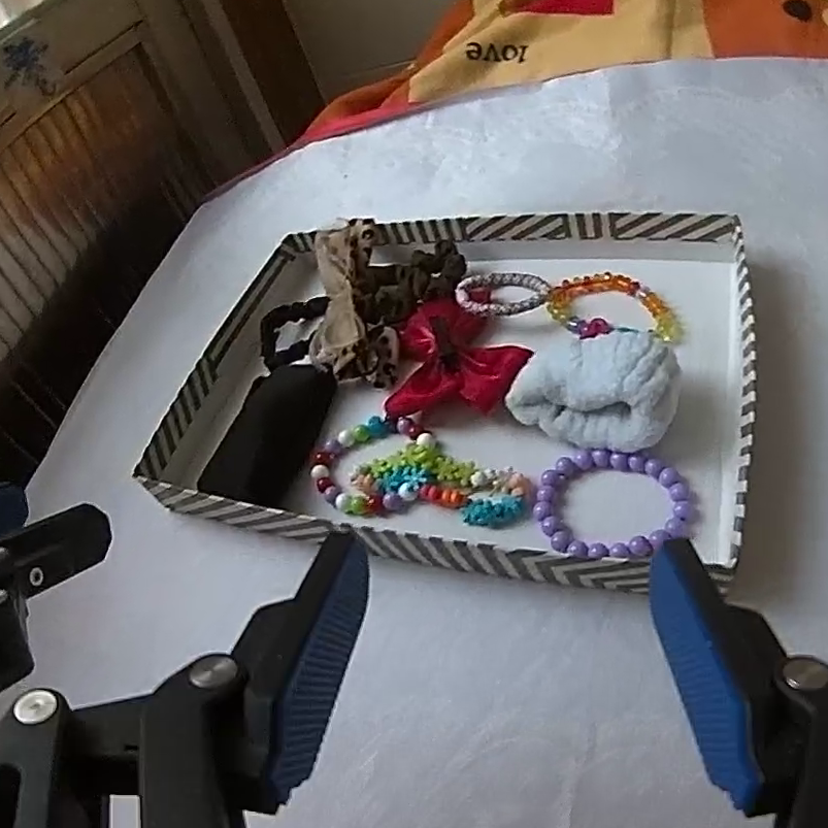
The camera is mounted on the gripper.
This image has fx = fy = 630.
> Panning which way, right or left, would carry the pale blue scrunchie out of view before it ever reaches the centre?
left
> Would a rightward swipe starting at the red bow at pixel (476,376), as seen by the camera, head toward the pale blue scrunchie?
yes
